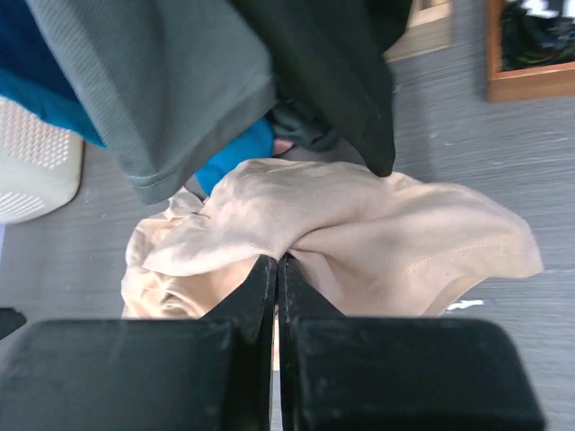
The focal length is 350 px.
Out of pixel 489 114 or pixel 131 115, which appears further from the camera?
pixel 489 114

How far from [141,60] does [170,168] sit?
5.0 cm

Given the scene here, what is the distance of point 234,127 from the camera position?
0.657 feet

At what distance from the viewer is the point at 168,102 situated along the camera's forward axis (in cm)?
15.9

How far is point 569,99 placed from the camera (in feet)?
1.101

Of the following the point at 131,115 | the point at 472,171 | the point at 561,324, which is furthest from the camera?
the point at 472,171

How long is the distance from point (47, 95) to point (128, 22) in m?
0.091

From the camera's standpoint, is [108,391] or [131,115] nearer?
[108,391]

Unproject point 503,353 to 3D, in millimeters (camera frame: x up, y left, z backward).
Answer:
(-12, -20, -32)

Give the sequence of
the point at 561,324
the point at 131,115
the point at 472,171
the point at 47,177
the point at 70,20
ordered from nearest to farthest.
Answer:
the point at 70,20 → the point at 131,115 → the point at 561,324 → the point at 472,171 → the point at 47,177

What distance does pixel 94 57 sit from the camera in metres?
0.136

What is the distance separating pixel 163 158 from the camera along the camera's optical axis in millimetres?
169

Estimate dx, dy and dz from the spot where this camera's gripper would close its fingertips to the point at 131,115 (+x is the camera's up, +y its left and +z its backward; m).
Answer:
(0.064, 0.064, -0.004)

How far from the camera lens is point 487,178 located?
13.93 inches

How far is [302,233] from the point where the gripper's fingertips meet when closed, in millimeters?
18

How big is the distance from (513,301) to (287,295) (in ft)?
1.047

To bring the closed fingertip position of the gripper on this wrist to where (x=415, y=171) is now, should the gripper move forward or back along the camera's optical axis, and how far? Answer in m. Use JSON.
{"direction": "forward", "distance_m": 0.235}

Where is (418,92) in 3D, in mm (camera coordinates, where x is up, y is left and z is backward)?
(144, -154, -399)

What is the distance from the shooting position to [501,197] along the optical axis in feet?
1.133

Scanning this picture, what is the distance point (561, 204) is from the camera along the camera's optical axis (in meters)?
0.324

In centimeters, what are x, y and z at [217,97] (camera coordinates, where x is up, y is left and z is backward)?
(6.5, 3.4, -18.7)

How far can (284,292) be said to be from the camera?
101 millimetres

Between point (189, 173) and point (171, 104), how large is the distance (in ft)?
0.118

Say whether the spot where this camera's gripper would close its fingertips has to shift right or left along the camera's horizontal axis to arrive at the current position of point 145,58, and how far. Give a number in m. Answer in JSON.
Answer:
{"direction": "left", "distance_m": 0.055}

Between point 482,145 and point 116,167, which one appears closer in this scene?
point 482,145

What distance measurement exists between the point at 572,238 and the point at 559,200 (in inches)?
1.42

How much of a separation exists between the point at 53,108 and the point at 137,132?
0.073 meters
